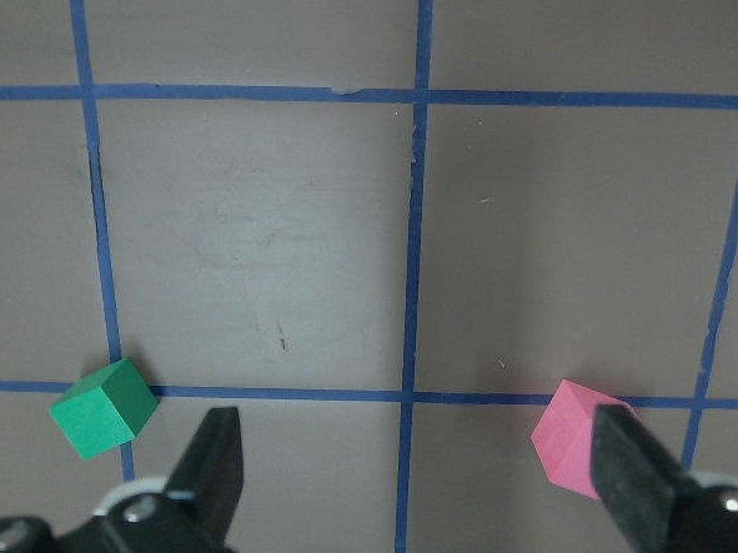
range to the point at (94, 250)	17.7 in
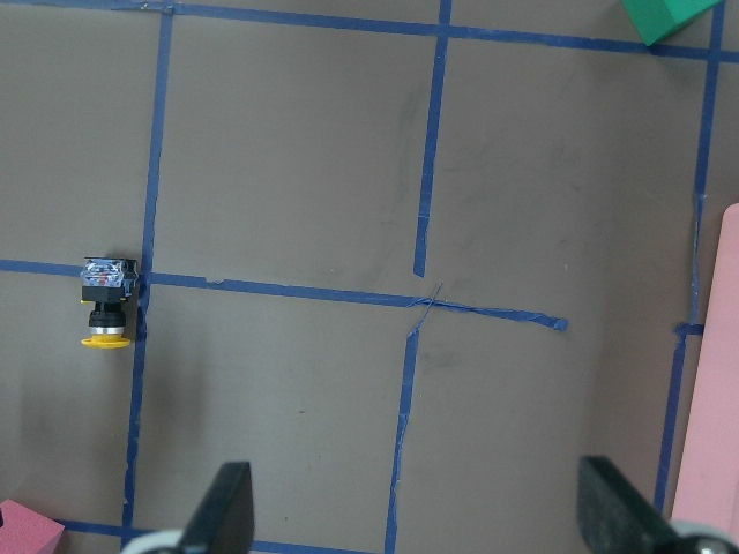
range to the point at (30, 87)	18.5 in
